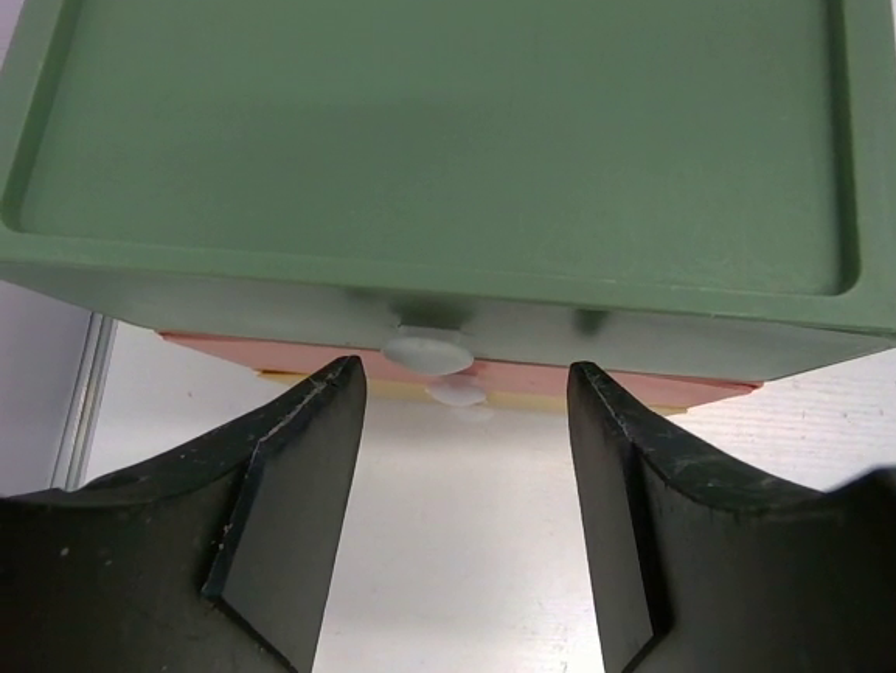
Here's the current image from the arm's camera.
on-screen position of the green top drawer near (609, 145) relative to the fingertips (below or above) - above
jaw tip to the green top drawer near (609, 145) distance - 6 cm
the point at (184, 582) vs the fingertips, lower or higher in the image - lower
